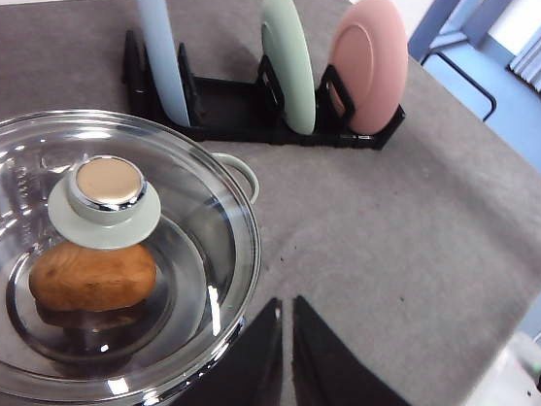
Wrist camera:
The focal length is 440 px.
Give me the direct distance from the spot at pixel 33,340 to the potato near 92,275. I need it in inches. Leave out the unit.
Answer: 3.1
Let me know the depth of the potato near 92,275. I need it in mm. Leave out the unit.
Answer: 351
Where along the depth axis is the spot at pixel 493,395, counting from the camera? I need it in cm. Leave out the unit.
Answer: 51.5
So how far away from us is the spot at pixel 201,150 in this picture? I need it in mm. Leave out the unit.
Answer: 415
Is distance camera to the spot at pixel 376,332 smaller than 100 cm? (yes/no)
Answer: Yes
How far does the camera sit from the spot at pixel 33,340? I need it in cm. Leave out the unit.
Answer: 36.7
